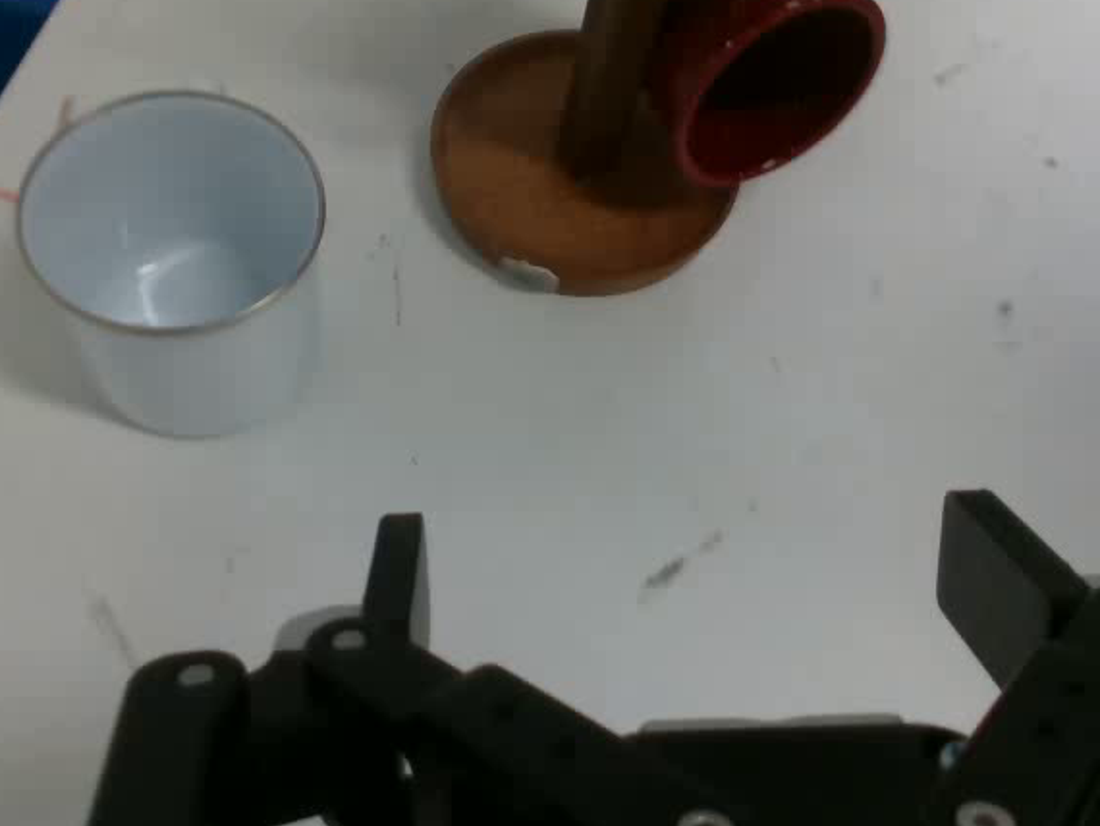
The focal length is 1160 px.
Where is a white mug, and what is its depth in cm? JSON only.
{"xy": [176, 259], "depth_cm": 50.6}
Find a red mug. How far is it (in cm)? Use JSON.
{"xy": [772, 66], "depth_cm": 52.1}
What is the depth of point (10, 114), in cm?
56.1
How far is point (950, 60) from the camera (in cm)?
65.0
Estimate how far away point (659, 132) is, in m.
0.582
